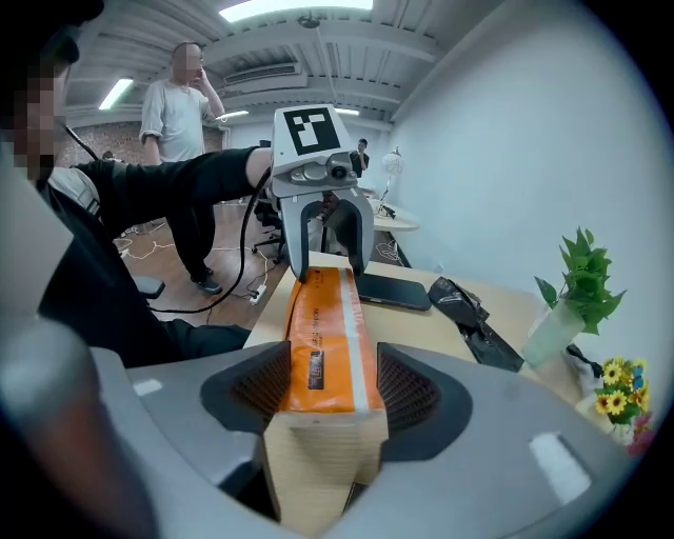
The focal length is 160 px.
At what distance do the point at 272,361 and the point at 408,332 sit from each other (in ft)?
0.762

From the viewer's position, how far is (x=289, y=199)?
0.535ft

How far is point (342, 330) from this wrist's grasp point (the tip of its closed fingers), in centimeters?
2.3

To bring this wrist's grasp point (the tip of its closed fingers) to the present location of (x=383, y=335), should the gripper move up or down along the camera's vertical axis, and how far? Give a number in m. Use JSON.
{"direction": "down", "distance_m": 0.052}

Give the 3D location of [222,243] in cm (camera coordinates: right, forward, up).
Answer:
(-154.8, 187.6, 33.1)

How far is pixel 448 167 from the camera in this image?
3.999 ft

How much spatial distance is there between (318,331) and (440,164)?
1.996 m

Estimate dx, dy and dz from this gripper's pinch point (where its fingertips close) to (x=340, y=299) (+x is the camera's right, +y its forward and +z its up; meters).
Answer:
(0.011, 0.049, 0.022)

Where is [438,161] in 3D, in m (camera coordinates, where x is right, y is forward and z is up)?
(1.097, 1.355, 1.151)

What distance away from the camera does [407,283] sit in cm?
32.7

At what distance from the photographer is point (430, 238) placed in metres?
1.530

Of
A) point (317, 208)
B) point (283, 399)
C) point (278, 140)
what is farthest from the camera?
point (317, 208)

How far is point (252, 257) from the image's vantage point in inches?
66.22

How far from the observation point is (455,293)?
0.886ft

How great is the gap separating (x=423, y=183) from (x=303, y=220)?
210.3 centimetres

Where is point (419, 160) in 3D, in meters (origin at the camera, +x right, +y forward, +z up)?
(1.105, 1.749, 1.440)

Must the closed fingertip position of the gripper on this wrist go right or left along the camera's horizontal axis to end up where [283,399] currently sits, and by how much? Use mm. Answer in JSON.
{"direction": "left", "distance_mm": 30}

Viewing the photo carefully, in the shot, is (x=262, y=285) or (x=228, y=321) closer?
(x=228, y=321)

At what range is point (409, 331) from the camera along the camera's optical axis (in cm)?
24.0

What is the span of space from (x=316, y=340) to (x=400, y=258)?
2.215 m

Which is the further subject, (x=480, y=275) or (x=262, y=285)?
(x=262, y=285)

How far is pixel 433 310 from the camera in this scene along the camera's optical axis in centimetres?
28.4

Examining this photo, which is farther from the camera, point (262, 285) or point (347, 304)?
point (262, 285)

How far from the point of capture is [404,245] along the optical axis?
2080 mm

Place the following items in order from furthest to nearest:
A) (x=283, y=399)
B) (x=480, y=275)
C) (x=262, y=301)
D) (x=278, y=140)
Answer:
(x=262, y=301) > (x=480, y=275) > (x=278, y=140) > (x=283, y=399)

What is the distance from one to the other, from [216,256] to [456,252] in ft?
8.175

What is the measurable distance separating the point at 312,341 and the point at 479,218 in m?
1.370
